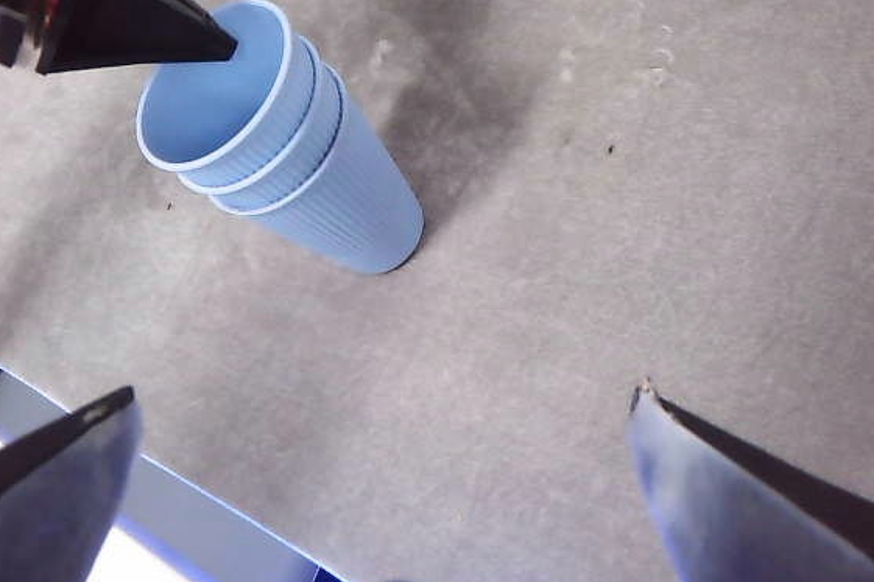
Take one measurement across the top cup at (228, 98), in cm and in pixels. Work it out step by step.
Actual size: about 7.3 cm
Edge pixels: (160, 167), (294, 33)
Size in the image = sqrt((294 - 160)^2 + (167 - 33)^2) = 190 px
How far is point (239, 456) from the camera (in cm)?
40.4
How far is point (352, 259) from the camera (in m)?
0.37
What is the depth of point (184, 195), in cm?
49.7
